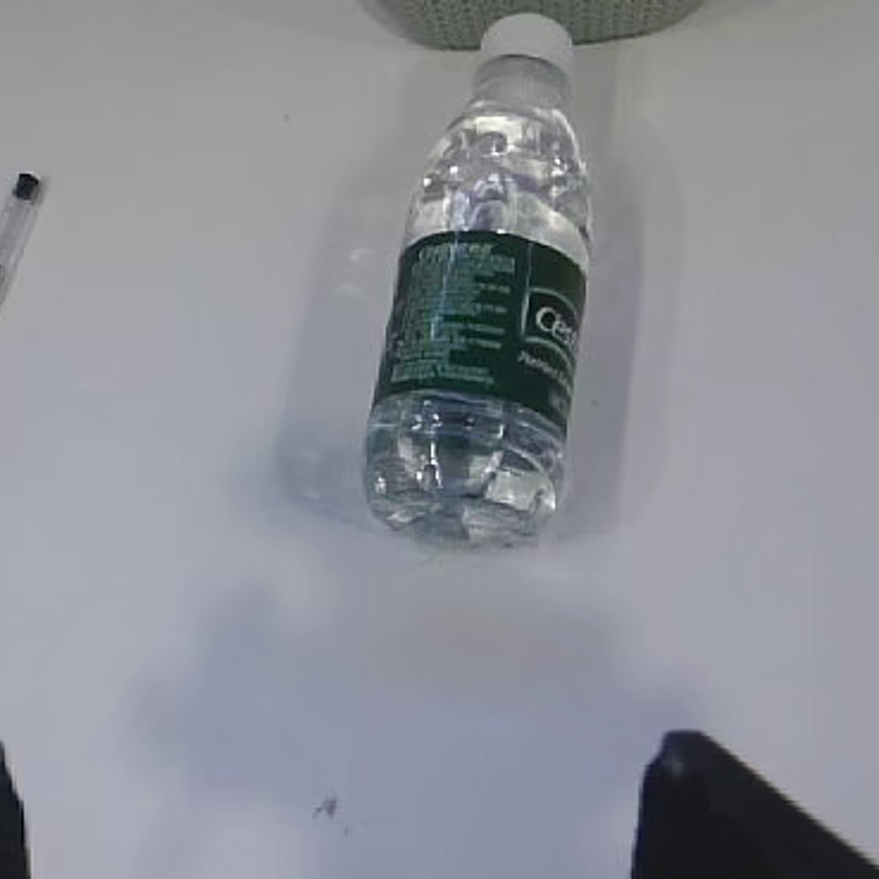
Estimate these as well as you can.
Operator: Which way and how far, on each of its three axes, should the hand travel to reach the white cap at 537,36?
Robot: Right by 0.077 m; up by 0.060 m; forward by 0.317 m
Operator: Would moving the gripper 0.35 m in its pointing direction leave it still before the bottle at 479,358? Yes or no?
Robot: No
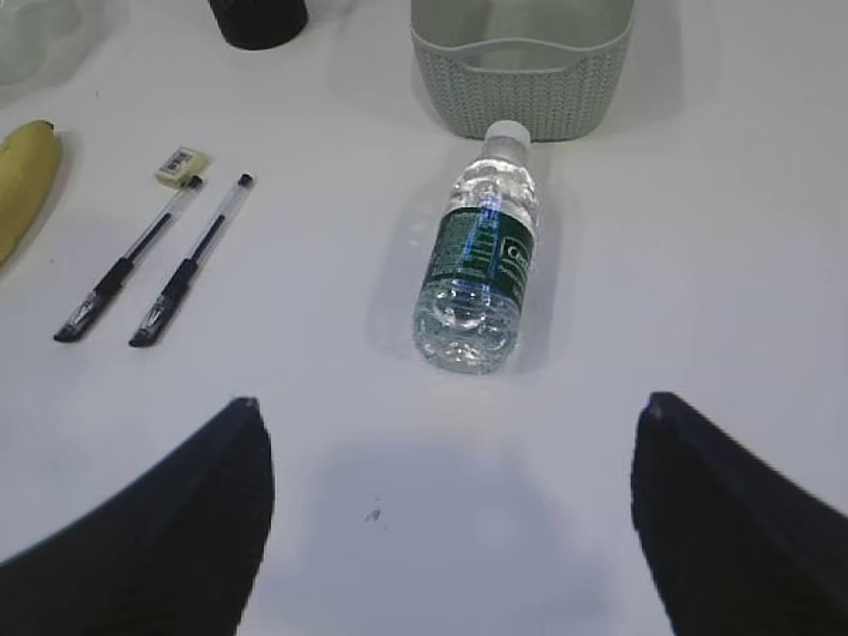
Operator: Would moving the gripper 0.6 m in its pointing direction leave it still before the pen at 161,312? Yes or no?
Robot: No
